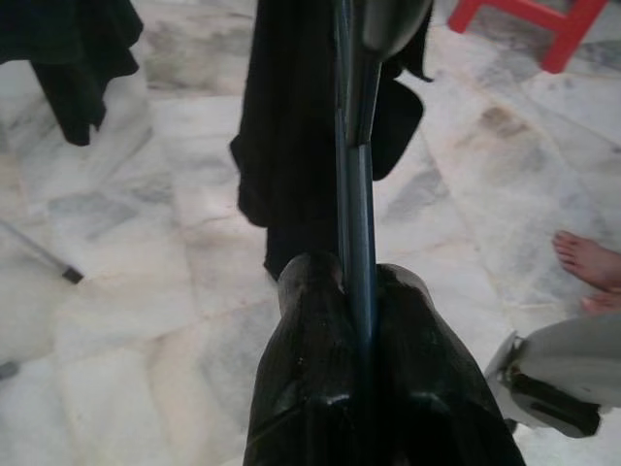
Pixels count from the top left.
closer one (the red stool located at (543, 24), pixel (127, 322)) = pixel (127, 322)
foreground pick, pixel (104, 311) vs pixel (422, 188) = pixel (104, 311)
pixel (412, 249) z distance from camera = 83 cm
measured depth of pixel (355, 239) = 7 cm
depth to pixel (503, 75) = 105 cm
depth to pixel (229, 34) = 103 cm
